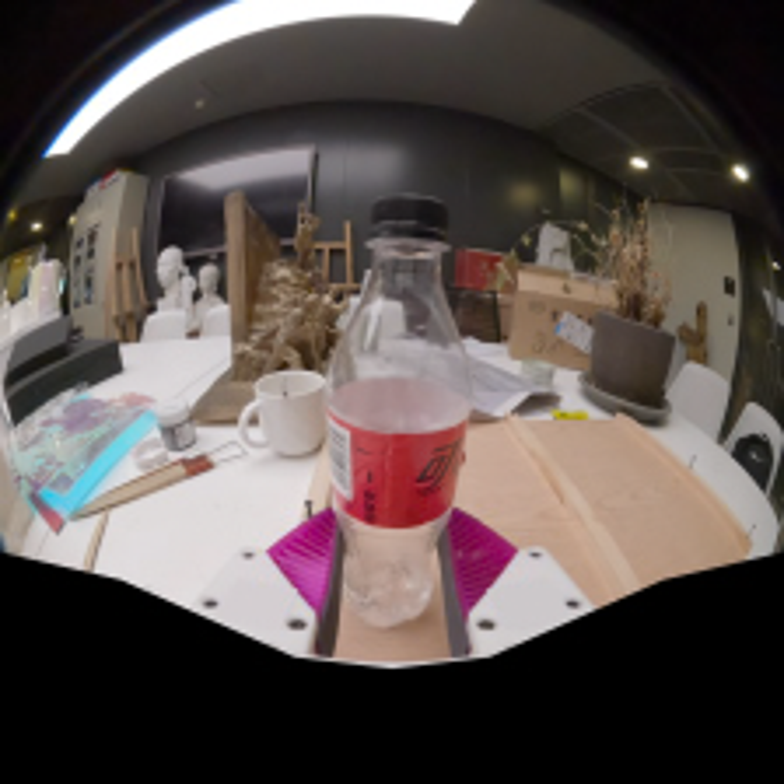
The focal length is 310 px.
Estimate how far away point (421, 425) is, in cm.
9.1
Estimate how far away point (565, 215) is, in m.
2.473
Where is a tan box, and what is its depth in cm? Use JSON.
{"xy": [544, 295], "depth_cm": 77.9}
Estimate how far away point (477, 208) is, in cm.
221.2
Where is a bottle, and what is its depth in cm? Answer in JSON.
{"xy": [397, 379], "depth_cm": 8.8}
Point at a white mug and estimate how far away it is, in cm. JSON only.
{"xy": [288, 407], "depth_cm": 32.6}
